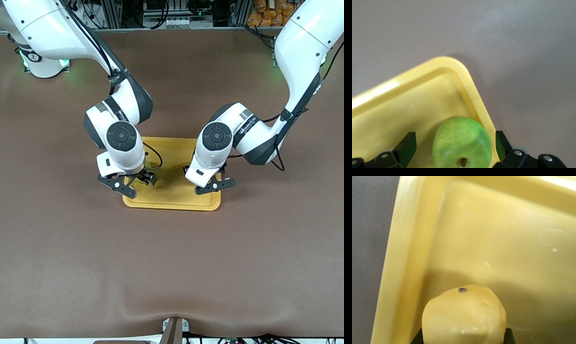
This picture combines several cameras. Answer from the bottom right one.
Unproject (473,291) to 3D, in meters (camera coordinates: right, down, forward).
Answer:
(0.007, 0.021, 0.141)

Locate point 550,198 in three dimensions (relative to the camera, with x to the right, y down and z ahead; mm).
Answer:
(62, -44, 153)

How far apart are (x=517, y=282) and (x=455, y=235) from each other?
65mm

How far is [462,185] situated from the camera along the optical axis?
168 millimetres

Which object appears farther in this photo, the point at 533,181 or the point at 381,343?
the point at 381,343

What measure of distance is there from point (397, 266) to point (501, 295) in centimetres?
8.9

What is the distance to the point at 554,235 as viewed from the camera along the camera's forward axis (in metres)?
0.17

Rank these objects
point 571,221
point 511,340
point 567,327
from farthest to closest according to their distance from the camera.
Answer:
point 567,327 > point 571,221 > point 511,340

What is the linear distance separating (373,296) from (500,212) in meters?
0.13

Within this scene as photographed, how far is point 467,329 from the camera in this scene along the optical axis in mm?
123

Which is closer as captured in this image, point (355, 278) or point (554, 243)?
point (554, 243)

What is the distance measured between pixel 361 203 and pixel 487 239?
10.4cm

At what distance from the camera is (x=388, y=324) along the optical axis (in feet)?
0.58

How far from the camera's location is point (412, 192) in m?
0.15

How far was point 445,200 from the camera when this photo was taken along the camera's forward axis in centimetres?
17.1

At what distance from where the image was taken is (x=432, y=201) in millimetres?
166

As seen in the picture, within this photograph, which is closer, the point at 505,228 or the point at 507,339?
the point at 507,339

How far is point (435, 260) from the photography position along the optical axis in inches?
7.19

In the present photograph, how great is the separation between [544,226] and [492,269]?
0.05m

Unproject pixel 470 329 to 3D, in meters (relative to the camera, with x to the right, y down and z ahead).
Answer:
(0.004, 0.040, 0.123)

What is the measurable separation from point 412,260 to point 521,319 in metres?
0.11

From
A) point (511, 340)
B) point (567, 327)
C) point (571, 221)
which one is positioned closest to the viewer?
point (511, 340)

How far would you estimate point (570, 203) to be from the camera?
0.493 feet
